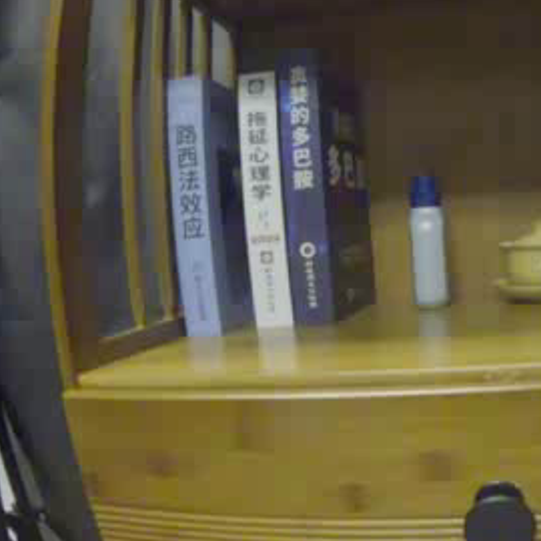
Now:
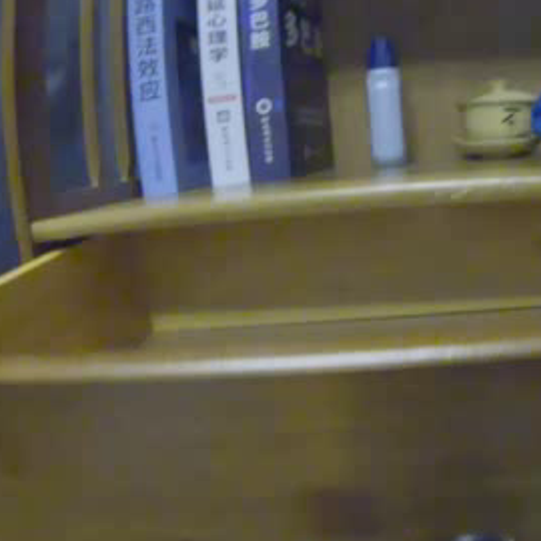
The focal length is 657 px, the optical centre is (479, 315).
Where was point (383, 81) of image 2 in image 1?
[427, 221]
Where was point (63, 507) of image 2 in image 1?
out of view
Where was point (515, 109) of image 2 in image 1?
out of view
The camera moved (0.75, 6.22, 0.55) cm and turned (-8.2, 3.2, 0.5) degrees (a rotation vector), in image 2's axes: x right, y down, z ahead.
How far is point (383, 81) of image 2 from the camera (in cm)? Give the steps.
Match in image 1: (427, 221)
Lens distortion: too large to triangulate
Depth ≈ 56.4 cm
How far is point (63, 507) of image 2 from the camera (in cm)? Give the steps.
Match in image 1: out of view, so can't triangulate
Depth ≈ 15.4 cm
